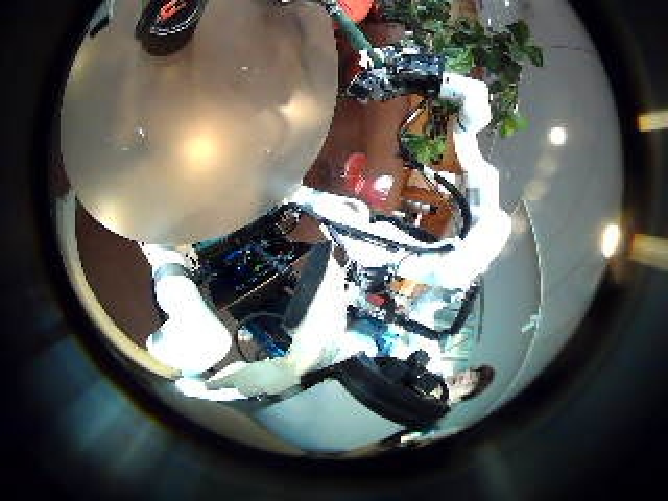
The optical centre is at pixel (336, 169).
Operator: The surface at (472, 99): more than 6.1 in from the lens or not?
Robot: yep
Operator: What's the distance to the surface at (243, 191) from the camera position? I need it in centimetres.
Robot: Approximately 36.0 cm.
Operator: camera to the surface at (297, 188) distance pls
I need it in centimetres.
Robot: Somewhere near 53.6 cm.
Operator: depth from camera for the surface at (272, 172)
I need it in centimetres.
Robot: Somewhere near 43.0 cm.
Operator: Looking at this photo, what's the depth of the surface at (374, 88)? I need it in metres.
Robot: The depth is 0.370 m.
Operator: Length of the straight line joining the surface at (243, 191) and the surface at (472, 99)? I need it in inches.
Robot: Around 23.6 in, point to point.
